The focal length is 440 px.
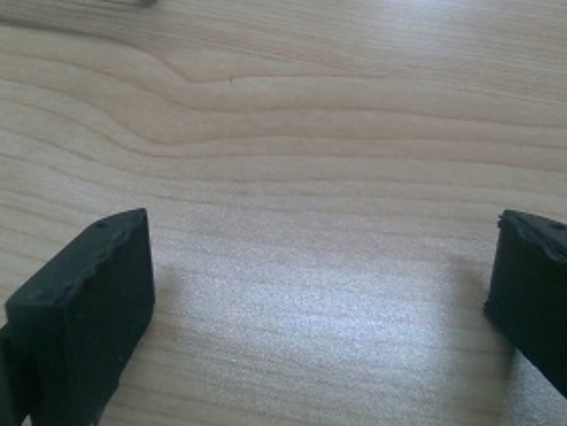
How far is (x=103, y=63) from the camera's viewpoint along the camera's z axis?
0.142m

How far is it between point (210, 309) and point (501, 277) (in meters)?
0.064

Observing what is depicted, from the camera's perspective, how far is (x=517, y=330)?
0.081 metres

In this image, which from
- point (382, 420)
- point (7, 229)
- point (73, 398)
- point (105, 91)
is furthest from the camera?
point (105, 91)

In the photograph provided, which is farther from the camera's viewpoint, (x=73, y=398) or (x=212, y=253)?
(x=212, y=253)

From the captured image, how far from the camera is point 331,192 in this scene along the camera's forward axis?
4.74 inches

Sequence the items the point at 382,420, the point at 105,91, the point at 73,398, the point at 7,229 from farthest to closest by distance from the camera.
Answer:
1. the point at 105,91
2. the point at 7,229
3. the point at 382,420
4. the point at 73,398

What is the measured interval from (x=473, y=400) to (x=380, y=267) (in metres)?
0.036

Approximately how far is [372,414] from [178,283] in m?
0.054

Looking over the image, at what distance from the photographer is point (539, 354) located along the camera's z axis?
0.076 meters

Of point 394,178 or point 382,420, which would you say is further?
point 394,178

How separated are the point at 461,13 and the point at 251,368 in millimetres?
138

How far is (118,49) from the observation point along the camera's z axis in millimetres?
145

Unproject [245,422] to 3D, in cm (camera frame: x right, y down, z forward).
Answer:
(-0.8, 4.5, 9.4)

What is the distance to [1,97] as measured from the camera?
135mm

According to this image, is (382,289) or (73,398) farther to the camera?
(382,289)

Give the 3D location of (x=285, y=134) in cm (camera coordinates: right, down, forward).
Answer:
(0.1, -2.3, 12.9)

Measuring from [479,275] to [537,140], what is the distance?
0.049 m

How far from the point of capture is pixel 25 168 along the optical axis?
0.123 metres

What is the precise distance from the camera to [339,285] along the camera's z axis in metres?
0.108

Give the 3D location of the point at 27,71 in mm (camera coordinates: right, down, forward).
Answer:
(-83, -46, 140)

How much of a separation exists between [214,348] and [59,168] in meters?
0.068

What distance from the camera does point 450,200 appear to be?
0.119m
